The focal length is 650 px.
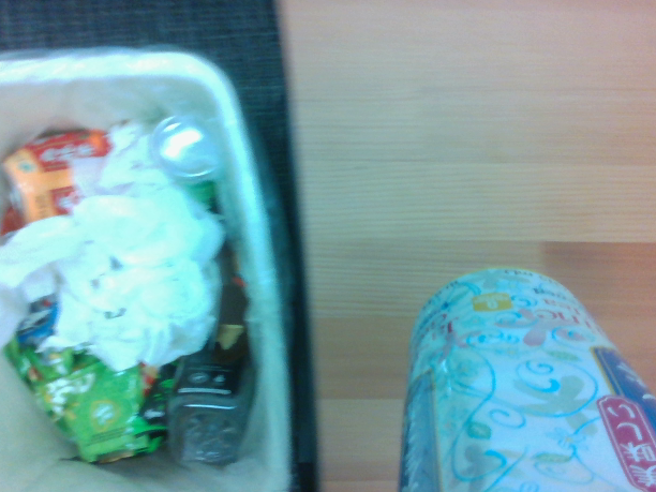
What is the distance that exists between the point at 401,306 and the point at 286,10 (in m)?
0.17

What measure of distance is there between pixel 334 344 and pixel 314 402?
3.3 cm

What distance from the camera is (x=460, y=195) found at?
0.36 m

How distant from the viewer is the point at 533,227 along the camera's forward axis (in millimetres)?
364

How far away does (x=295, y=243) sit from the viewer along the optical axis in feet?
1.16

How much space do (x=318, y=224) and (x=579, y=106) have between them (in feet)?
0.53

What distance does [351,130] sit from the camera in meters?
0.35

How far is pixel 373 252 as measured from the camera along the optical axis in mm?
357

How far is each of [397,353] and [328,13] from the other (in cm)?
18.9

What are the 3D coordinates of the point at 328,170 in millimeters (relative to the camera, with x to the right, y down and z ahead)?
(0, -41, 355)

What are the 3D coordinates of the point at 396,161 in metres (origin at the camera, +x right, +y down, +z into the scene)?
(0.038, -0.047, 0.357)

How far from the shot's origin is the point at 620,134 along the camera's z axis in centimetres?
36.7

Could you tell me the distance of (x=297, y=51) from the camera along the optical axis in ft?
1.16

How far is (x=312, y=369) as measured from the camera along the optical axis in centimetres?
35.4

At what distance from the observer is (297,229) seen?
1.158ft

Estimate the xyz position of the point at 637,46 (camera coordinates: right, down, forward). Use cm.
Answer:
(17.4, -11.2, 36.8)

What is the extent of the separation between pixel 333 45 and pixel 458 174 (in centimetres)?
9.8

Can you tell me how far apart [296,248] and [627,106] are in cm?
20.2
